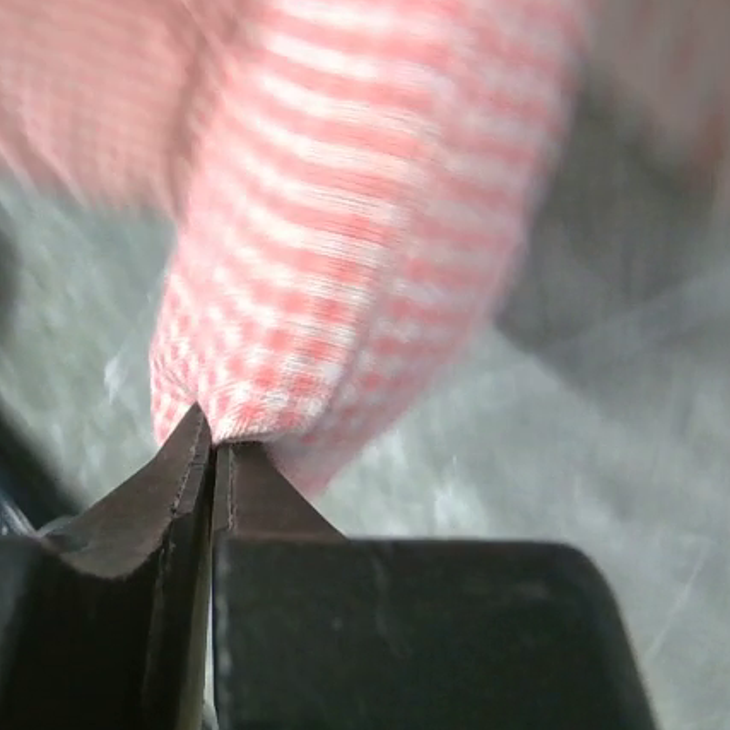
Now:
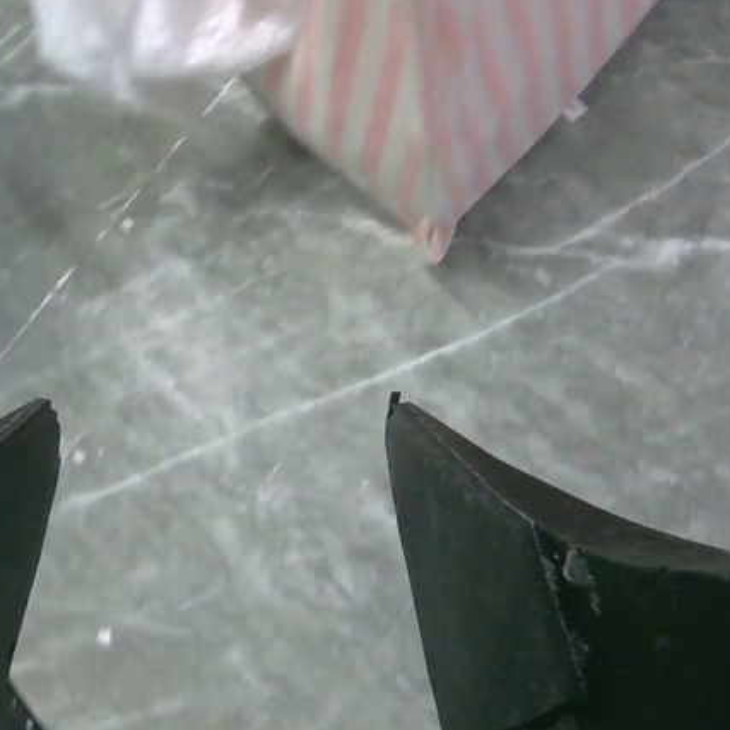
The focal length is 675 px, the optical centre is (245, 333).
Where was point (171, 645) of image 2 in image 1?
hidden
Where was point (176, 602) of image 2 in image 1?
hidden
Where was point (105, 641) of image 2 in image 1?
hidden
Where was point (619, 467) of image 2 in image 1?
out of view
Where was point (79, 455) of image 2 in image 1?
hidden
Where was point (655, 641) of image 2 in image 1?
on the gripper
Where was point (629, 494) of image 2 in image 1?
out of view
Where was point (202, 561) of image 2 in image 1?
hidden
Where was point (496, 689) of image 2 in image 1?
on the gripper
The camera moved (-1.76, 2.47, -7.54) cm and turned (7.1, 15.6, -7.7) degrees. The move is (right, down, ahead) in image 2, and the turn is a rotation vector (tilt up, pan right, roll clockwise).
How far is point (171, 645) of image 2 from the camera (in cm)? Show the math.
Match in image 1: hidden, so can't triangulate
Estimated depth ~ 38.0 cm
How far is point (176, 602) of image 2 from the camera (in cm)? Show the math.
Match in image 1: hidden, so can't triangulate
Estimated depth ~ 38.1 cm
